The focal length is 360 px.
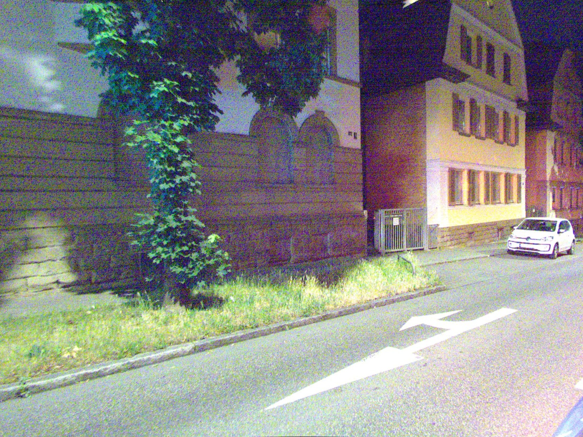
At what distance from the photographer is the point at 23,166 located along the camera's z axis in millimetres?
6171

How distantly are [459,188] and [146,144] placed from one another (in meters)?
14.9

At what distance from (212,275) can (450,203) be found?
1088 cm

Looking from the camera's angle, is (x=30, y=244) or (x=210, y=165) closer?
(x=30, y=244)

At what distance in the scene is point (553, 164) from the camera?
2286 cm

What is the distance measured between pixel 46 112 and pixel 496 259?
12.7 metres

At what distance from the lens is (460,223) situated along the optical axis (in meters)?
15.3

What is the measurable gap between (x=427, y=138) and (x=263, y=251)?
9.43 metres

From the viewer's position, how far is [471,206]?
15914 mm

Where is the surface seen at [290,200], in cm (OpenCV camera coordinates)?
(-2, -48, 963)

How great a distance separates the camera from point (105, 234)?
685cm

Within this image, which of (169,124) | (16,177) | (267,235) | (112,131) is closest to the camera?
(169,124)

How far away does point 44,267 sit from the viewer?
20.8 ft

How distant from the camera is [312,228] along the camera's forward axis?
10.0 meters

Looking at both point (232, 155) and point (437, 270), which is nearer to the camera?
point (232, 155)

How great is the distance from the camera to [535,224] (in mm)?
15114

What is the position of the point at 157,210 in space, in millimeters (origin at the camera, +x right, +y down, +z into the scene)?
(-1763, -103, 4846)

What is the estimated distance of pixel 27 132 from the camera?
618 cm

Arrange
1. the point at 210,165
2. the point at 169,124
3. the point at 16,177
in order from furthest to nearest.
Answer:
the point at 210,165, the point at 16,177, the point at 169,124

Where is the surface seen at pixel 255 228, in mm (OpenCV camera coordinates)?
(-874, 243, 8906)

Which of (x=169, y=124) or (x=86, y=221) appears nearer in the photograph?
(x=169, y=124)

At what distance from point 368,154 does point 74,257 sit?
44.4 feet

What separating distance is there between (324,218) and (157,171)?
622cm
